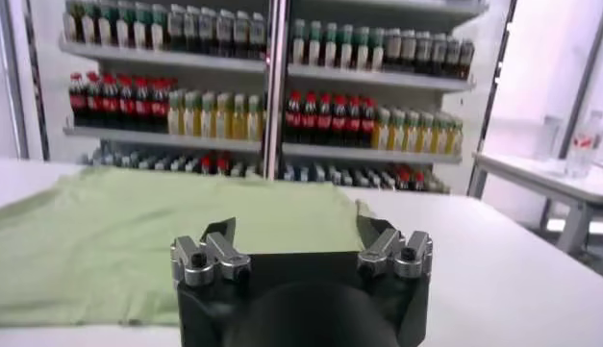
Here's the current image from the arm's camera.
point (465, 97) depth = 1.55 m
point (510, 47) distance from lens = 1.99 m
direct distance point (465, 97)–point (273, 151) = 0.99 m
